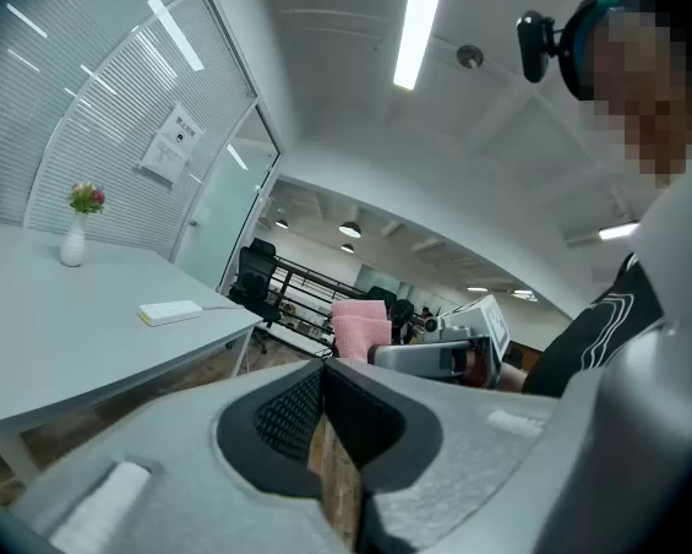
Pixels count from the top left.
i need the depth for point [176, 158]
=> 89 centimetres.
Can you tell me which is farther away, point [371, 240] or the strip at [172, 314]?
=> Point [371, 240].
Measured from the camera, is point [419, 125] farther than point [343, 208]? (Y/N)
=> N.
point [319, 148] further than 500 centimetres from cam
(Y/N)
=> N.
